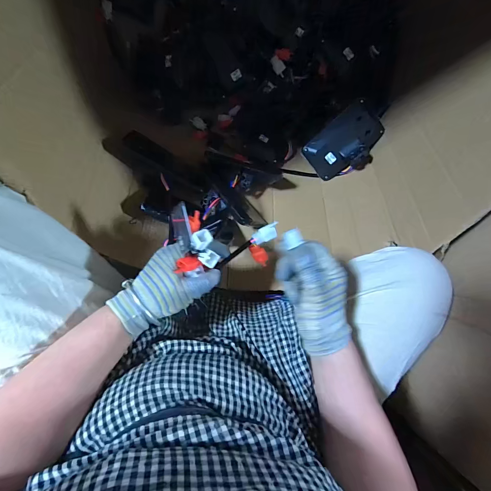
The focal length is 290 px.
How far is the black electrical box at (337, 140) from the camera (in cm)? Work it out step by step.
Edges: (317, 175), (378, 117)
True size ≈ 18.1 cm
Size in pixels = √((378 - 317)² + (175 - 117)²) = 84 px
Depth = focal length · true size / size in pixels = 290 · 18.1 / 84 = 62.5 cm
